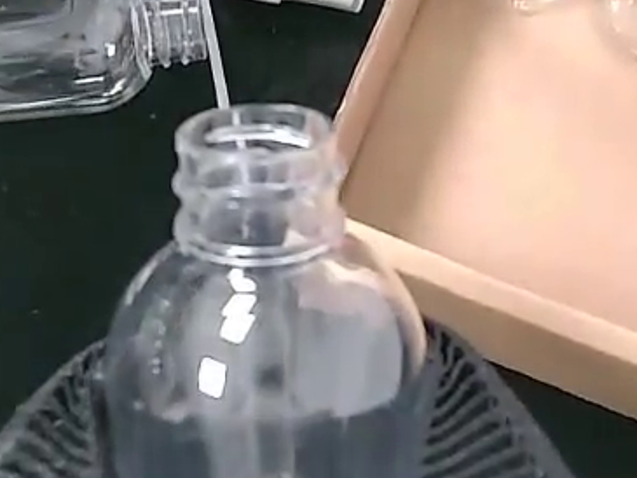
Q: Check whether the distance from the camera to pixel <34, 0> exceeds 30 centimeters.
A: No
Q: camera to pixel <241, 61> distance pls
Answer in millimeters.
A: 239 millimeters
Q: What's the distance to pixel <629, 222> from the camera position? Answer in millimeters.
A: 225 millimeters
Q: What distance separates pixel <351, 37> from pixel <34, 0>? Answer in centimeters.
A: 9.2 centimeters
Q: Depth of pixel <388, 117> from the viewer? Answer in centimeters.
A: 23.4 centimeters
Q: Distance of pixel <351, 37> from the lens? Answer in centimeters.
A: 24.2 centimeters
